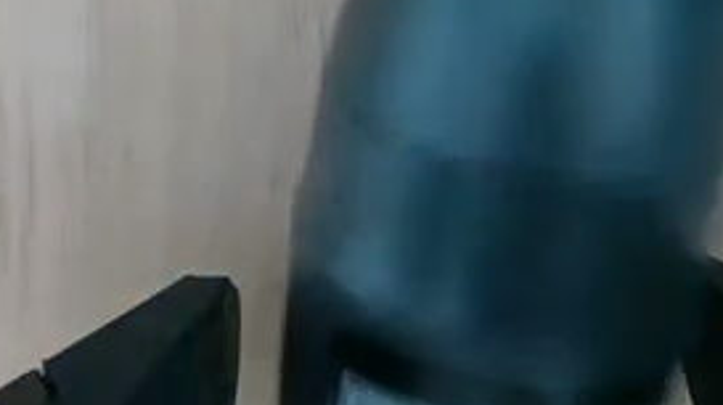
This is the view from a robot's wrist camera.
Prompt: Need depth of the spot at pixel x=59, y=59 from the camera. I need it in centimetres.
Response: 12.0

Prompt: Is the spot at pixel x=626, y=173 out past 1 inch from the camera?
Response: yep

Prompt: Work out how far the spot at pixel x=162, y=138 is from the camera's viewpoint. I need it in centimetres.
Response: 11.9

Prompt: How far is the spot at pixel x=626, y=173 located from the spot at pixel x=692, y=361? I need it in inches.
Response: 1.3

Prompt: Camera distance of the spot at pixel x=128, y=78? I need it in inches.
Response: 4.7

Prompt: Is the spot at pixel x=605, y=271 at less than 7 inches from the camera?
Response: yep

